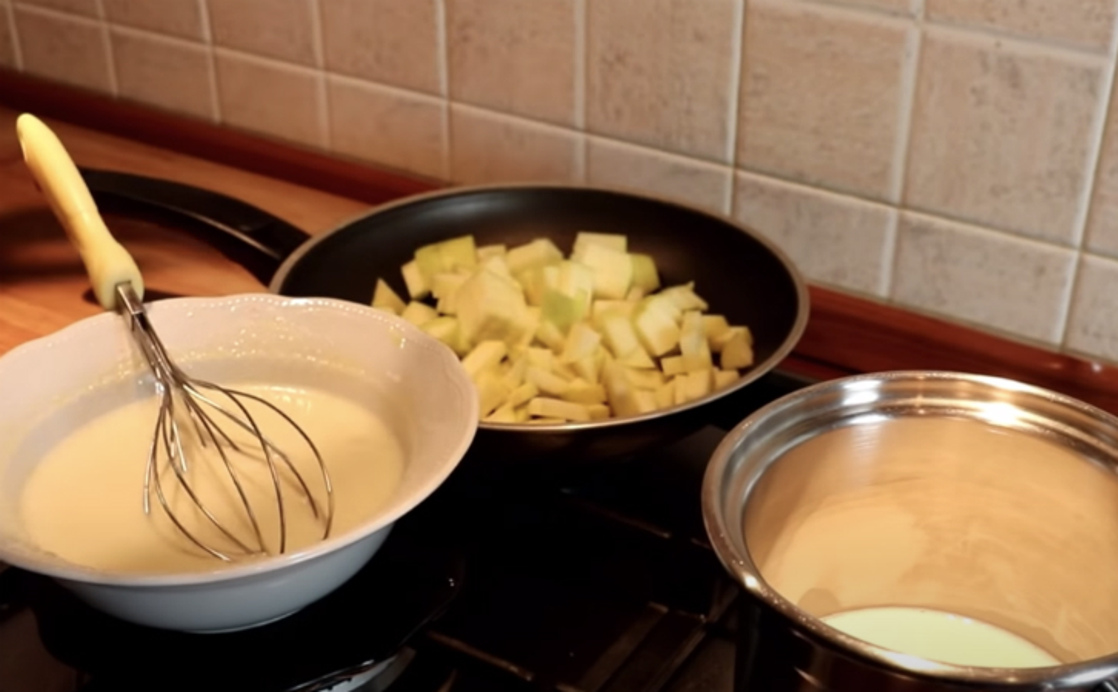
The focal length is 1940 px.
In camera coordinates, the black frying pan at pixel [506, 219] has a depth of 99.8 cm.
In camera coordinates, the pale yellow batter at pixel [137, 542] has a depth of 78.5 cm.
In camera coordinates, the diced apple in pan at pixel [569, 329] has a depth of 92.0 cm.
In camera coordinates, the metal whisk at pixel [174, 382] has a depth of 82.9 cm.
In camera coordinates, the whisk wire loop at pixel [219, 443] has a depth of 83.1 cm.
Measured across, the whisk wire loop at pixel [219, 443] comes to 6.7 cm.
